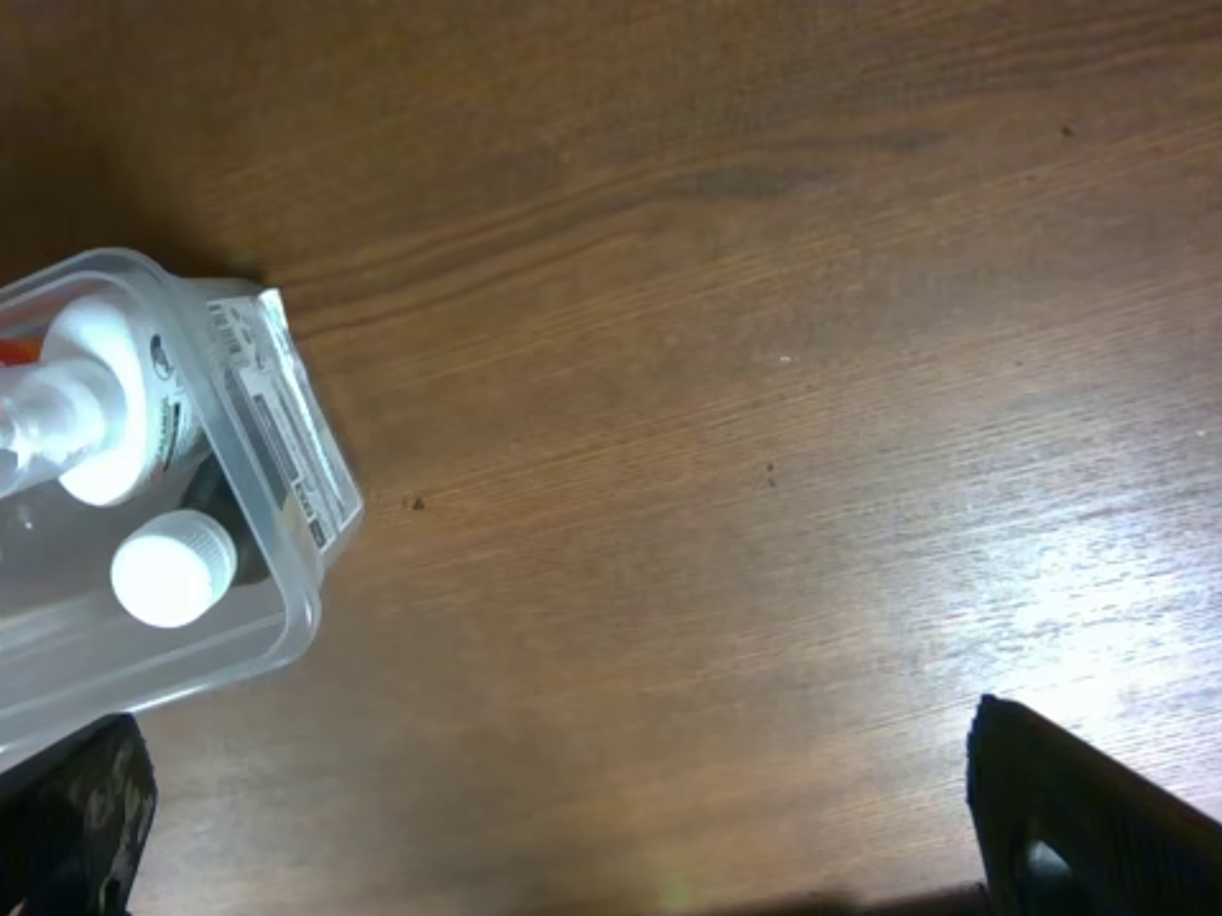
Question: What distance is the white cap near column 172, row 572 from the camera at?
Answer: ~9.1 in.

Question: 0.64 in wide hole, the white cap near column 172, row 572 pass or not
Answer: No.

